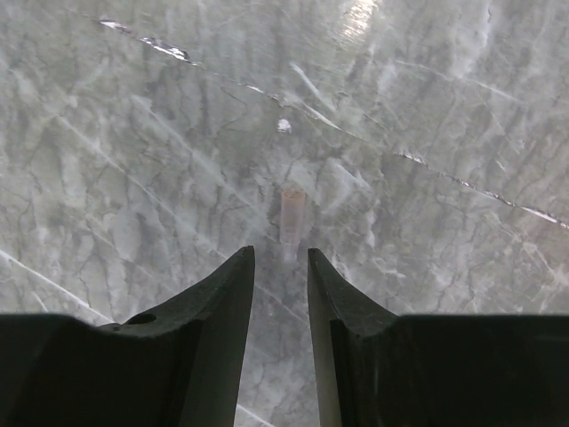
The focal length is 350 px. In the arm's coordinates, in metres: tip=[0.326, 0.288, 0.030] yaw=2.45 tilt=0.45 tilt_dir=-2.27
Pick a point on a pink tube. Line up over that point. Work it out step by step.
Pink tube: pixel (293, 199)
Going straight down, the gripper lands at: (280, 238)
Error right in the picture ≈ 0.006 m
Error up in the picture ≈ 0.019 m
Picture right, in the arm's axes = (cos(yaw), sin(yaw)) = (cos(2.45), sin(2.45)) = (-0.770, 0.638)
Picture up, in the arm's axes = (-sin(yaw), cos(yaw)) = (-0.638, -0.770)
Move = error right × picture right + error up × picture up = 0.006 × (-0.770, 0.638) + 0.019 × (-0.638, -0.770) = (-0.017, -0.011) m
Target = tip + move = (0.326, 0.288) + (-0.017, -0.011) = (0.309, 0.277) m
Length of the move = √((-0.017)² + (-0.011)²) = 0.02025 m
Lined up to begin with (within 0.02 m)? 0.02025 ≥ 0.02, so no
